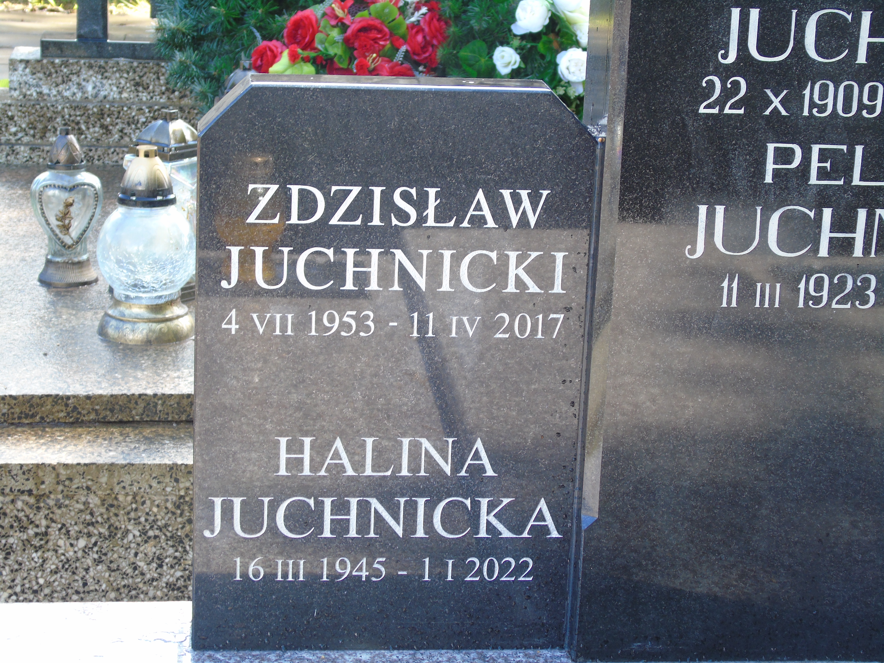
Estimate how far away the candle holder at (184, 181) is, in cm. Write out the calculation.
Edges: (184, 120), (181, 299)
Real size: about 27.7 cm
Size in the image = sqrt((184 - 181)^2 + (299 - 120)^2) = 179 px
Focal length: about 2090 px
Depth = focal length * real size / size in the image = 2090 * 27.7 / 179 = 323.4 cm
